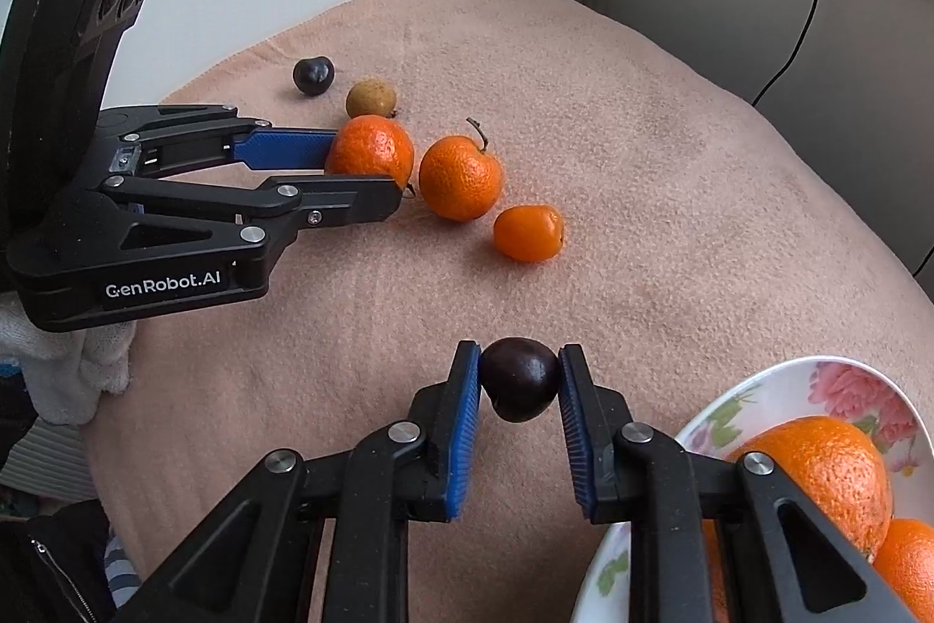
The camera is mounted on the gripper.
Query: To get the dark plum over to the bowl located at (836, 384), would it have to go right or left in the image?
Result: Right.
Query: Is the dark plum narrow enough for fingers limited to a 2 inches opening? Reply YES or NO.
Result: YES.
